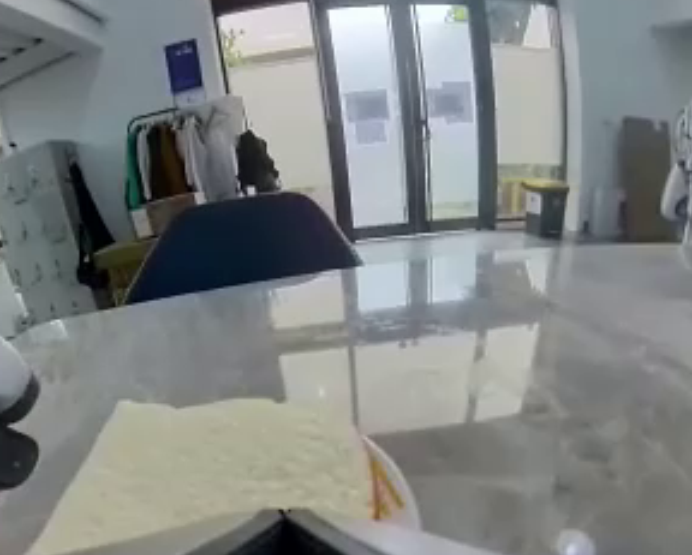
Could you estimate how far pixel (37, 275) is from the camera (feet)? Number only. 9.2
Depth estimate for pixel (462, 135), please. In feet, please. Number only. 12.4
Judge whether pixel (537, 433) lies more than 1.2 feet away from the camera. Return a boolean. False
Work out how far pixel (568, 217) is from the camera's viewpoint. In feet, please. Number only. 12.8
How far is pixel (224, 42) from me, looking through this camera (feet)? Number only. 10.3
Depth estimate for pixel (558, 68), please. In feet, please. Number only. 12.0
